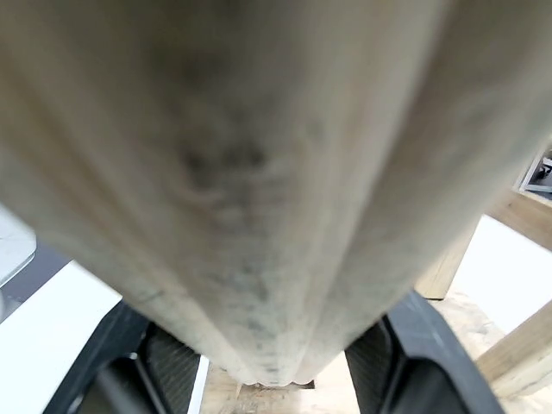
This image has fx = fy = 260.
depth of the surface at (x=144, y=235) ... 4.3 centimetres
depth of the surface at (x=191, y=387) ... 7.4 centimetres
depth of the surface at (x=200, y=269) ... 4.8 centimetres
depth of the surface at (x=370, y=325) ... 6.5 centimetres
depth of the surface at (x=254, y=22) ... 2.7 centimetres
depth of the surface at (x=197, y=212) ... 3.9 centimetres
